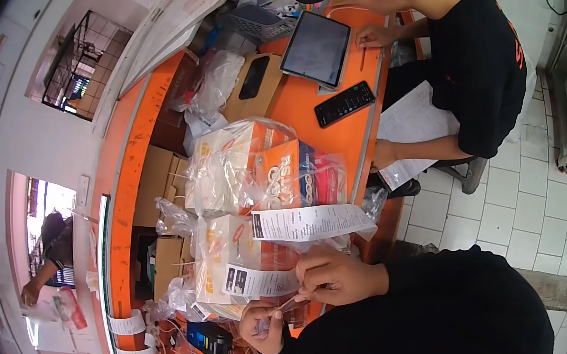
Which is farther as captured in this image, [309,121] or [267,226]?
[309,121]

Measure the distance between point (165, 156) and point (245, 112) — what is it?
0.285 meters

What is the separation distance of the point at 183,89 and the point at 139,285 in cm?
79.4

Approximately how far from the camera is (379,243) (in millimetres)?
1034

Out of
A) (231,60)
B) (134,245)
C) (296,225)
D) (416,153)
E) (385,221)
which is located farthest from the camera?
(385,221)

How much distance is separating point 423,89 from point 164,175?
2.675 ft

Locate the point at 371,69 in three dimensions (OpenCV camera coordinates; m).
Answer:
(0.228, -0.293, 0.548)

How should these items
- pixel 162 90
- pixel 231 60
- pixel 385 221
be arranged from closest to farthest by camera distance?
pixel 162 90 → pixel 231 60 → pixel 385 221

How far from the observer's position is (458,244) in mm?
888

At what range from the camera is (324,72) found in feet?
1.902

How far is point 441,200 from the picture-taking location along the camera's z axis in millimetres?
1004

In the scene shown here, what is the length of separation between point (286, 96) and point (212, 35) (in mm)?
474

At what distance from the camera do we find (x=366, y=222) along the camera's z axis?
1.452ft

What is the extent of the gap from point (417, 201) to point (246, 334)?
111.3 cm

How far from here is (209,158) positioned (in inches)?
18.42

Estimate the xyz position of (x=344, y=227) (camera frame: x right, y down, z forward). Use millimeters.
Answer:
(105, 88, 392)

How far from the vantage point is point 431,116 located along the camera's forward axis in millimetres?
527

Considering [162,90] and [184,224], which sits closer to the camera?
[162,90]

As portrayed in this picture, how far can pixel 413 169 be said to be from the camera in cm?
58.5

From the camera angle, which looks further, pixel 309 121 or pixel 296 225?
pixel 309 121

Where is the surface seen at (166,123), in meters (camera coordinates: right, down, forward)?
(-0.503, -0.224, 0.882)

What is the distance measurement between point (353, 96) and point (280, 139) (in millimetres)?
220

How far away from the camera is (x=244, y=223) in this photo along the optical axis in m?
0.467
